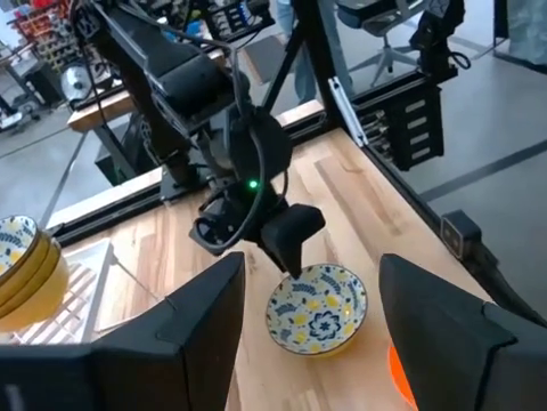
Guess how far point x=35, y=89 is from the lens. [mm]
4246
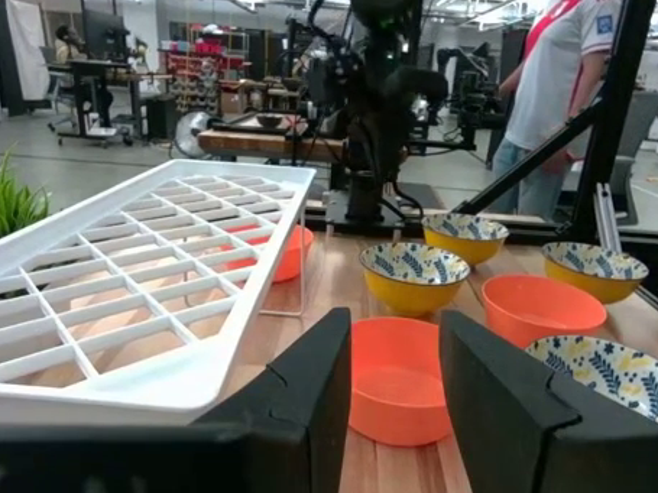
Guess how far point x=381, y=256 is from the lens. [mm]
583
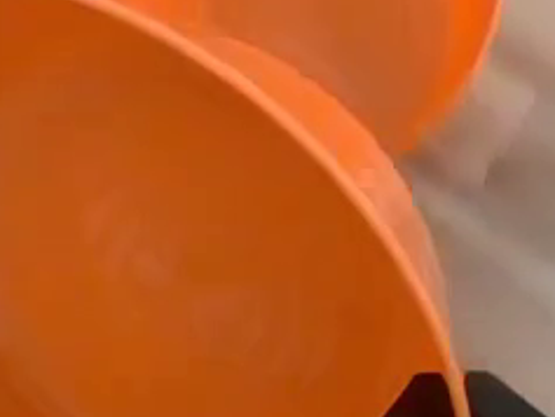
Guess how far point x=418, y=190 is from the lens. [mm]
257
